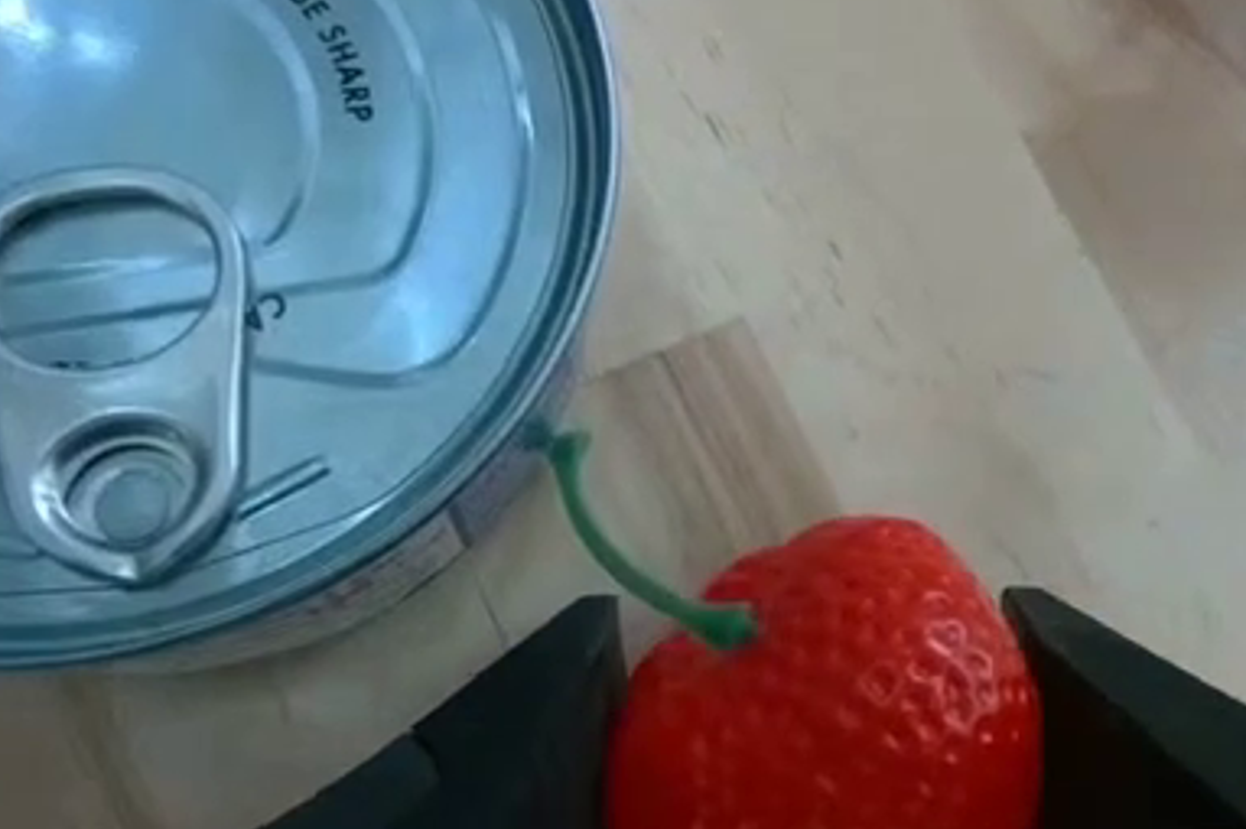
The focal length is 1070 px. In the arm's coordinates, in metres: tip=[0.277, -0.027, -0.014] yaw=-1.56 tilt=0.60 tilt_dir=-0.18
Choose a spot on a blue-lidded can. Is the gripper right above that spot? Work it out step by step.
Blue-lidded can: pixel (157, 157)
Where the gripper would land: (829, 653)
Error right in the image ≈ -0.057 m
Error up in the image ≈ 0.034 m
Image right, in the arm's axes = (cos(yaw), sin(yaw)) = (cos(-1.56), sin(-1.56)) = (0.011, -1.000)
Image up, in the arm's axes = (-sin(yaw), cos(yaw)) = (1.000, 0.011)
Move = error right × image right + error up × image up = -0.057 × (0.011, -1.000) + 0.034 × (1.000, 0.011) = (0.033, 0.057) m
Goal = tip + move = (0.277, -0.027) + (0.033, 0.057) = (0.310, 0.030) m
Distance to move = √(0.033² + 0.057²) = 0.066 m
Lined up (within 0.02 m)? 0.066 ≥ 0.02, so no
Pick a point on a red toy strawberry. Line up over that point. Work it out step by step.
Red toy strawberry: pixel (831, 726)
Where the gripper would land: (829, 653)
Error right in the image ≈ -0.006 m
Error up in the image ≈ -0.007 m
Image right, in the arm's axes = (cos(yaw), sin(yaw)) = (cos(-1.56), sin(-1.56)) = (0.011, -1.000)
Image up, in the arm's axes = (-sin(yaw), cos(yaw)) = (1.000, 0.011)
Move = error right × image right + error up × image up = -0.006 × (0.011, -1.000) + (-0.007) × (1.000, 0.011) = (-0.007, 0.006) m
Goal = tip + move = (0.277, -0.027) + (-0.007, 0.006) = (0.270, -0.021) m
Distance to move = √((-0.007)² + 0.006²) = 0.009 m
Already lined up (within 0.02 m)? 0.009 < 0.02, so yes
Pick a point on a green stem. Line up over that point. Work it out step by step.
Green stem: pixel (720, 625)
Where the gripper would land: (829, 653)
Error right in the image ≈ -0.014 m
Error up in the image ≈ 0.001 m
Image right, in the arm's axes = (cos(yaw), sin(yaw)) = (cos(-1.56), sin(-1.56)) = (0.011, -1.000)
Image up, in the arm's axes = (-sin(yaw), cos(yaw)) = (1.000, 0.011)
Move = error right × image right + error up × image up = -0.014 × (0.011, -1.000) + 0.001 × (1.000, 0.011) = (0.001, 0.014) m
Goal = tip + move = (0.277, -0.027) + (0.001, 0.014) = (0.278, -0.013) m
Distance to move = √(0.001² + 0.014²) = 0.014 m
Already lined up (within 0.02 m)? 0.014 < 0.02, so yes
